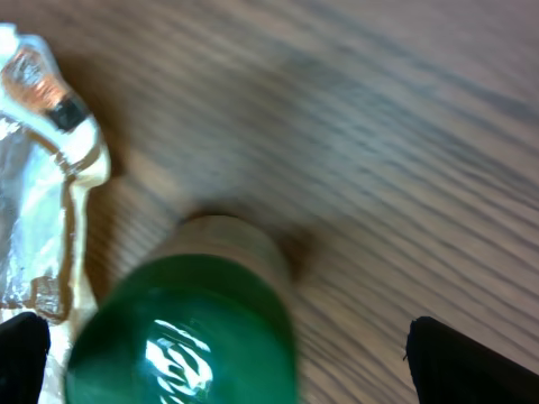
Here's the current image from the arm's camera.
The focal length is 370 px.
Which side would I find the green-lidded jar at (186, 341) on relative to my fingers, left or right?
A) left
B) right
A
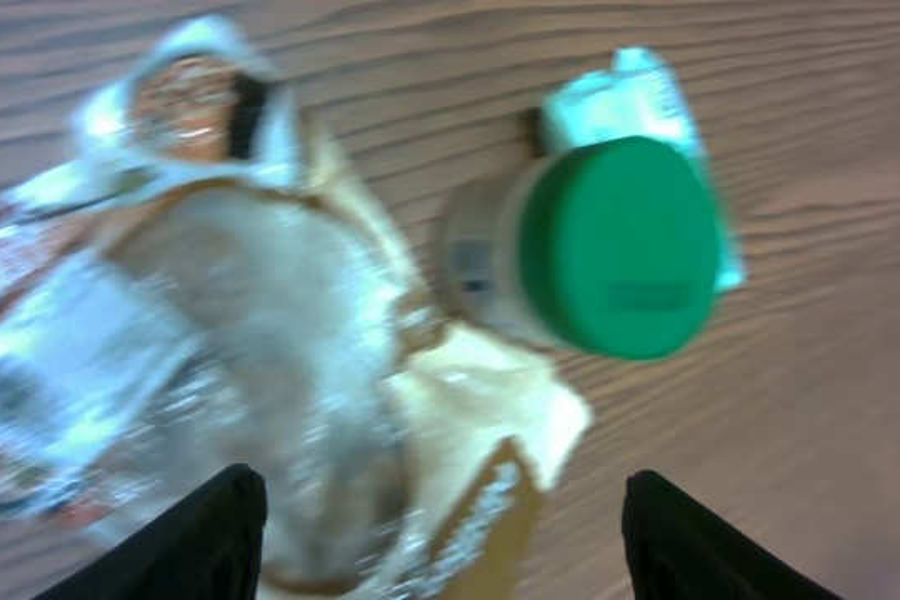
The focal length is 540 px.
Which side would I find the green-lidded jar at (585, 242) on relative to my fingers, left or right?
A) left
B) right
B
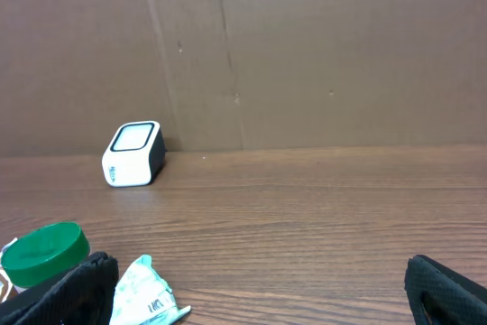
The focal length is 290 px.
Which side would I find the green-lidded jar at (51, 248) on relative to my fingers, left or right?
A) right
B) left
B
